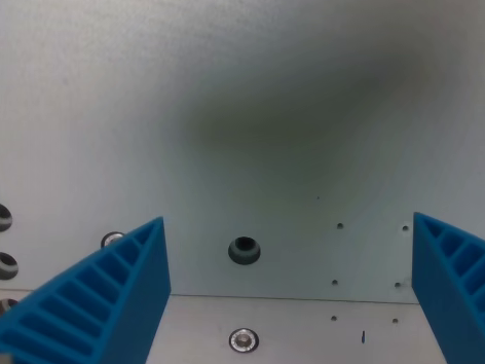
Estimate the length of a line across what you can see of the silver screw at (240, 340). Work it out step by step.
Actual size ≈ 1.5 cm
Opposite edges: (229, 340), (258, 340)
Size in the image = 258 - 229 = 29 px
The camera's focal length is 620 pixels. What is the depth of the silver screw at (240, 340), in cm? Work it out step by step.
Depth = focal length · actual size / size in the image = 620 · 1.5 / 29 = 32.1 cm
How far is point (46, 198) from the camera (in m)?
0.28
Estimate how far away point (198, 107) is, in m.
0.27
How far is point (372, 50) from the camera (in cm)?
25.6
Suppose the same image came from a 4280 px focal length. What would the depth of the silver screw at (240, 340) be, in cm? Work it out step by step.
Depth = focal length · actual size / size in the image = 4280 · 1.5 / 29 = 221.4 cm
